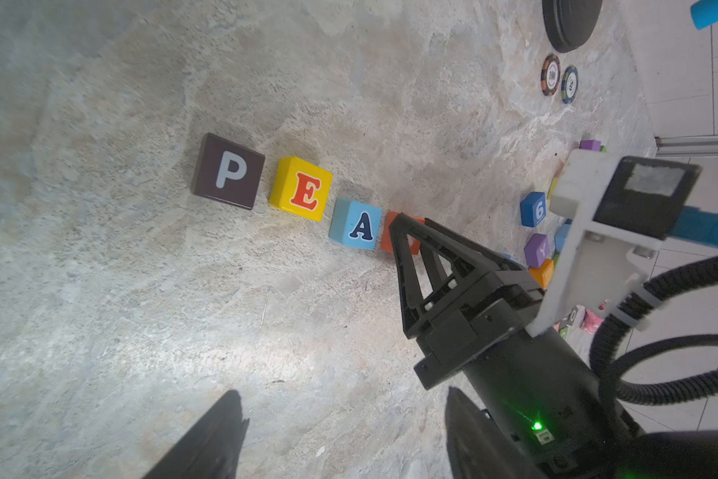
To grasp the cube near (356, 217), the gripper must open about 0.033 m.
